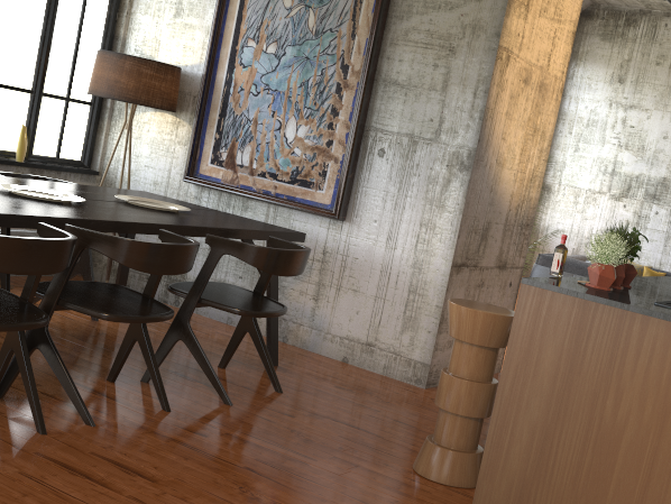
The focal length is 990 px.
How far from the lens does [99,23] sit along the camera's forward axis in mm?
9107

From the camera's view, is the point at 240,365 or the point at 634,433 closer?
the point at 634,433

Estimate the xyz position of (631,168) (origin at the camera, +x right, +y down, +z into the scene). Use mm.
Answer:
(5387, -1514, 17863)

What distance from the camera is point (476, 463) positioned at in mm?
5391

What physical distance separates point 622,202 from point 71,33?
38.8 feet

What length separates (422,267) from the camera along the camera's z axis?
7.60 m

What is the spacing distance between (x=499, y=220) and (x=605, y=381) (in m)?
3.96

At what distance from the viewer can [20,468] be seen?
14.6ft

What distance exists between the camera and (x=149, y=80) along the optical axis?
8.32m

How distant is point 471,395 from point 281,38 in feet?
13.3

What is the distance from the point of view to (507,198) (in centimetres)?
809

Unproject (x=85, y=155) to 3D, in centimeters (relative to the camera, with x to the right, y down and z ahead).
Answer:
(-230, -89, 930)

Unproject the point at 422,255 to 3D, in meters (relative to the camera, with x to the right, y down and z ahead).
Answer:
(0.67, 0.03, 7.60)

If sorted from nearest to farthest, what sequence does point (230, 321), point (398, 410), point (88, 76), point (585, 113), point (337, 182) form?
1. point (398, 410)
2. point (337, 182)
3. point (230, 321)
4. point (88, 76)
5. point (585, 113)

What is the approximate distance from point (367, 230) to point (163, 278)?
214 cm

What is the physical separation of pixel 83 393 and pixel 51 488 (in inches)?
58.9

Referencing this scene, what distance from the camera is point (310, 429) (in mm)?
5906

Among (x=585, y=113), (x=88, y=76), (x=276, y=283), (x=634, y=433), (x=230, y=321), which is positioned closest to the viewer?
(x=634, y=433)

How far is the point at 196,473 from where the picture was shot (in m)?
4.81

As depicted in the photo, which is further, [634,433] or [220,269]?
[220,269]

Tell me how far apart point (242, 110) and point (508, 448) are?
4801 millimetres

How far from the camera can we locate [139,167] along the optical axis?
30.0 feet

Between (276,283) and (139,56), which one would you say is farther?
(139,56)
